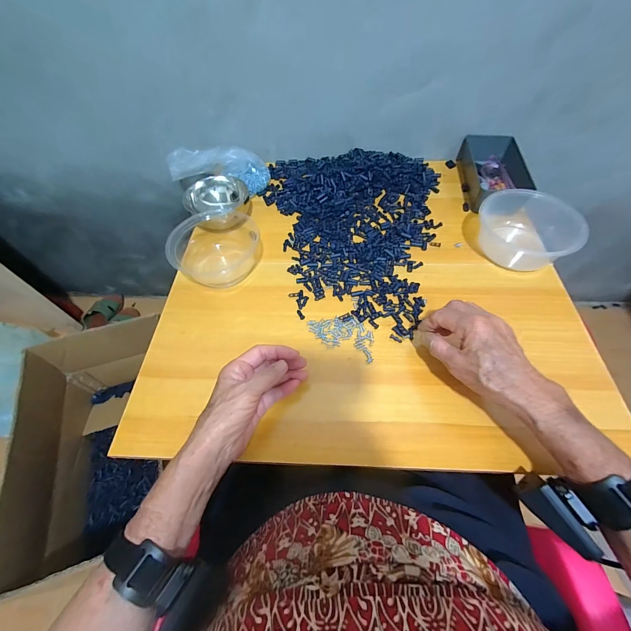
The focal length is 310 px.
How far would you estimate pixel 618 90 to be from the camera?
52.9 cm

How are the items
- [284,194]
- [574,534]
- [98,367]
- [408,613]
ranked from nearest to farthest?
[408,613] → [574,534] → [284,194] → [98,367]

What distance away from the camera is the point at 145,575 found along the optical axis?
248 mm

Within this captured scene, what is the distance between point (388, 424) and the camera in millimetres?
357

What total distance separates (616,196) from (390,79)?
582 millimetres

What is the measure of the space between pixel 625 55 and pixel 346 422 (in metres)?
0.719

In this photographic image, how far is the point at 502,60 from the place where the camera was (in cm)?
51.7

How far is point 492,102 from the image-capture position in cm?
55.9

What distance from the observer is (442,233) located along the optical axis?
1.722ft

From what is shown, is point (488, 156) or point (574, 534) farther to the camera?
point (488, 156)

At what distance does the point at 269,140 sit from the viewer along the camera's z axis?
626 mm

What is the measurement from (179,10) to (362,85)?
1.048ft

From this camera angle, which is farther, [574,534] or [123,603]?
[574,534]

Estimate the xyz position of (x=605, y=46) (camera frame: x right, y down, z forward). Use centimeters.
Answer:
(45.5, -42.2, 48.3)

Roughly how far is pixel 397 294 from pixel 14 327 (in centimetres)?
103.4

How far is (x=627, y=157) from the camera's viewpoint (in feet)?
2.042

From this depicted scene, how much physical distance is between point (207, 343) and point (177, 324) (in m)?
0.057

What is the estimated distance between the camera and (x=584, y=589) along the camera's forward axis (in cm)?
28.0

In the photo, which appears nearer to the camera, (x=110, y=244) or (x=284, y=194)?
(x=284, y=194)

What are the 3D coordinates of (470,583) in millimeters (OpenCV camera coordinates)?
(123, 213, 245)

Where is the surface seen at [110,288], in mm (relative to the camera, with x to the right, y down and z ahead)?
(-693, -90, 1042)

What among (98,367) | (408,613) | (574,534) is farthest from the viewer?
(98,367)

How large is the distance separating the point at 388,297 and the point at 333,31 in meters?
0.474
